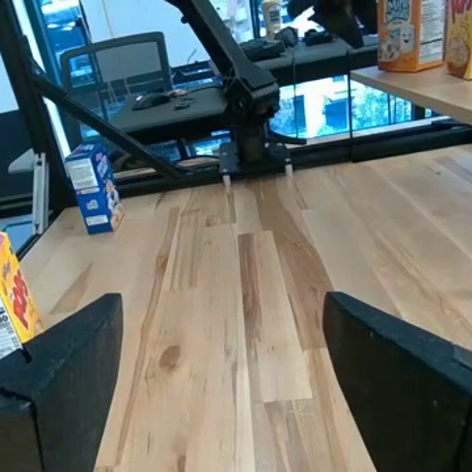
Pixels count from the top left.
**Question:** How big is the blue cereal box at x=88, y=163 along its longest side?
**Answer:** around 5.3 inches

